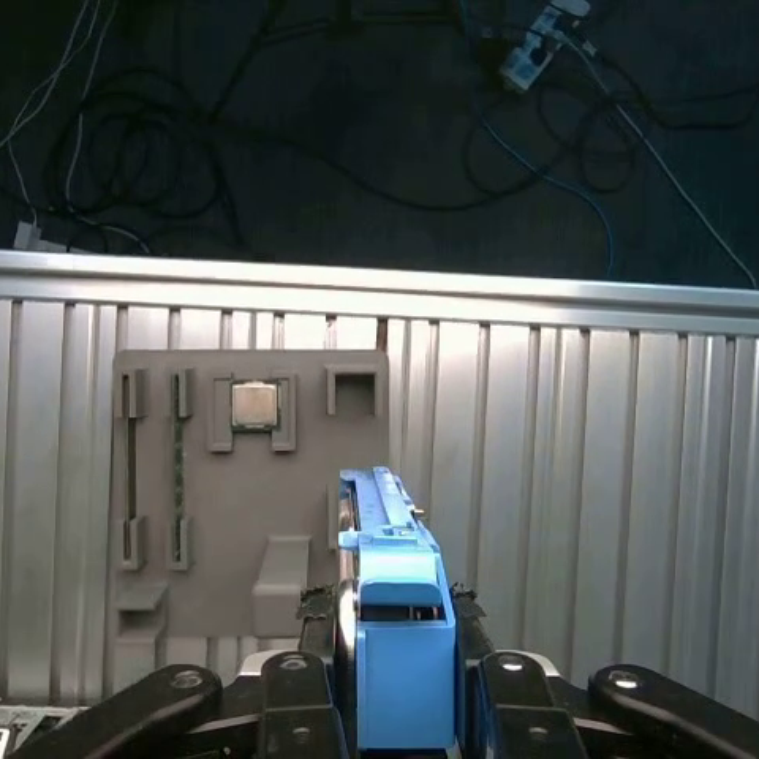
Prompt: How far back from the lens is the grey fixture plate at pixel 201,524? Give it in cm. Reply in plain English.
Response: From the lens, the grey fixture plate at pixel 201,524 is about 47.2 cm away.

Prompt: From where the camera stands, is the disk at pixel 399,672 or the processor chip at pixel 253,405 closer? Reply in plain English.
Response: Out of the disk at pixel 399,672 and the processor chip at pixel 253,405, closest to the camera is the disk.

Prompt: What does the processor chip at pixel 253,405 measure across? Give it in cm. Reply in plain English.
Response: Measured across, the processor chip at pixel 253,405 comes to 3.4 cm.

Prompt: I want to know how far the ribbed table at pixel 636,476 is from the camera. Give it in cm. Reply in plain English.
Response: From the viewpoint of this photo, the ribbed table at pixel 636,476 is 49.1 cm away.

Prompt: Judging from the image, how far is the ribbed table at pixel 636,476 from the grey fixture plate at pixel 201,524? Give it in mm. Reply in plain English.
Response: A straight line from the ribbed table at pixel 636,476 to the grey fixture plate at pixel 201,524 would be 340 mm long.

